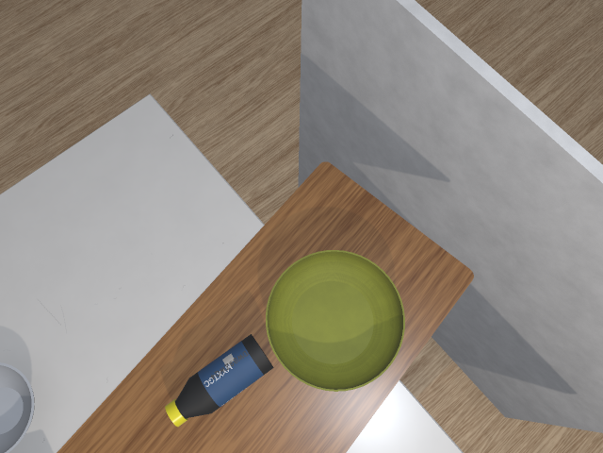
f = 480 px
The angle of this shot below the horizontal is 72 deg.
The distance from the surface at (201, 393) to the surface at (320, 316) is 7 inches.
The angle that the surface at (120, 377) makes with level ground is 2 deg.
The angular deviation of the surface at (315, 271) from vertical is 52 deg.
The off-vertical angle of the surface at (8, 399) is 90 deg.
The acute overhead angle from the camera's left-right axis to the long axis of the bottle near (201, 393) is 36 deg.
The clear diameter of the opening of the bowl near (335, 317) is 7 inches.
